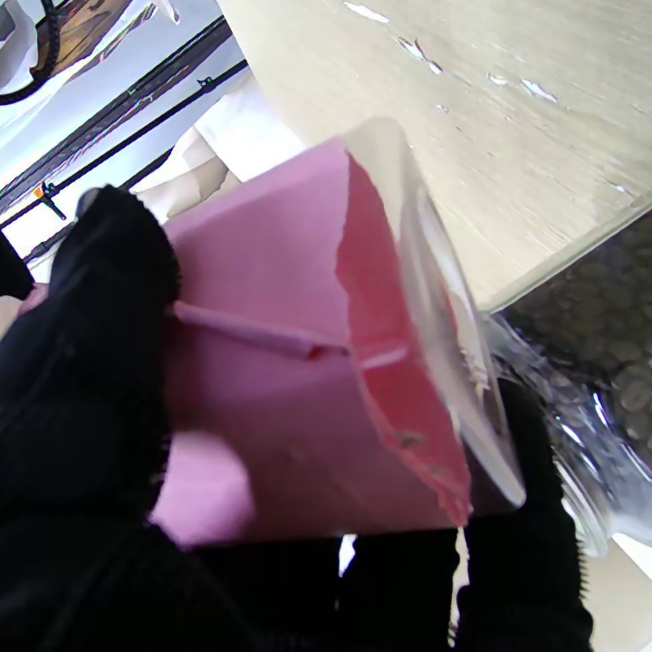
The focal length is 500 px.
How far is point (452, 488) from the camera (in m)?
0.086
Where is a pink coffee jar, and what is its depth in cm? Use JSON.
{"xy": [286, 361], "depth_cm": 7.8}
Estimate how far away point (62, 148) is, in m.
2.684
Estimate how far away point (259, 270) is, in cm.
8.5
